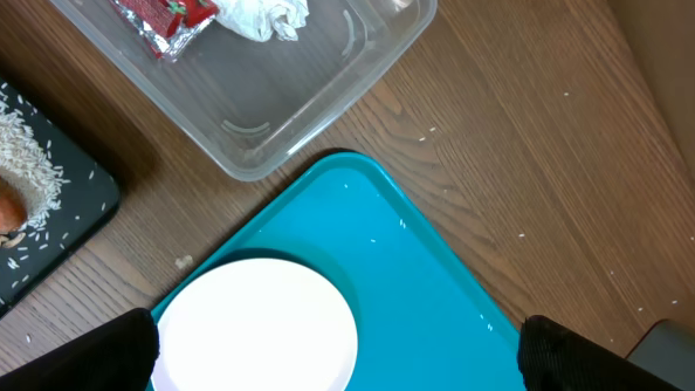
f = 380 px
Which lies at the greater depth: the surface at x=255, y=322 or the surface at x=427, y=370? My answer is the surface at x=427, y=370.
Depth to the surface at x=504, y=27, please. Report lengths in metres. It's about 0.382 metres away.
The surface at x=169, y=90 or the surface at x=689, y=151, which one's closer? The surface at x=169, y=90, it seems.
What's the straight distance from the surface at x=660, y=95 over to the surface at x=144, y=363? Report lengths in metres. 0.551 metres or so.
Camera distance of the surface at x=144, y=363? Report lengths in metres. Maybe 0.089 metres.
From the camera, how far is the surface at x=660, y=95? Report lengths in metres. I'd estimate 0.433 metres.
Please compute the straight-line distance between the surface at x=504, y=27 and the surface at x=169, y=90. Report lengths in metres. It's about 0.324 metres.
